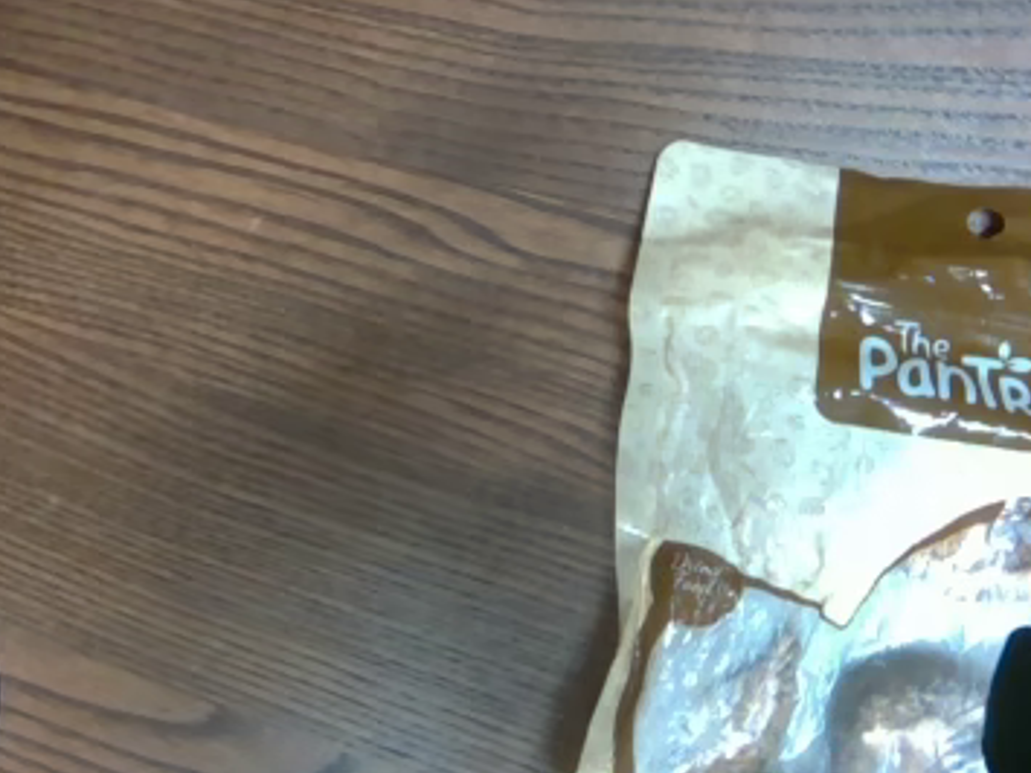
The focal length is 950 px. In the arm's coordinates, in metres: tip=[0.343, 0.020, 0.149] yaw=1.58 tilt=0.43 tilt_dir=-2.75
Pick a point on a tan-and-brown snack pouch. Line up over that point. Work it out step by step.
Tan-and-brown snack pouch: pixel (977, 385)
Where the gripper would land: (569, 444)
Offset right in the picture ≈ 0.091 m
Offset up in the picture ≈ 0.021 m
Picture right, in the arm's axes = (cos(yaw), sin(yaw)) = (cos(1.58), sin(1.58)) = (-0.009, 1.000)
Picture up, in the arm's axes = (-sin(yaw), cos(yaw)) = (-1.000, -0.009)
Move = offset right × picture right + offset up × picture up = 0.091 × (-0.009, 1.000) + 0.021 × (-1.000, -0.009) = (-0.022, 0.091) m
Goal = tip + move = (0.343, 0.020) + (-0.022, 0.091) = (0.321, 0.111) m
Length of the move = √((-0.022)² + 0.091²) = 0.094 m
Lined up before moving (within 0.02 m)? 0.094 ≥ 0.02, so no
